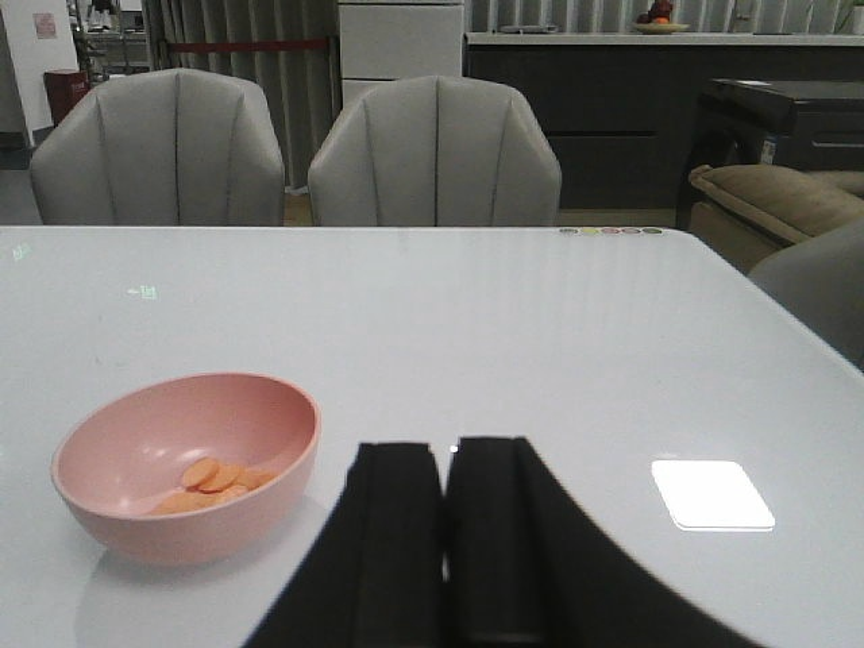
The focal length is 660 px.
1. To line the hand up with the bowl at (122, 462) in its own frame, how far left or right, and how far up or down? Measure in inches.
left 7.1 / down 5.7
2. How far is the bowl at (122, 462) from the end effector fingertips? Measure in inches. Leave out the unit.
12.8
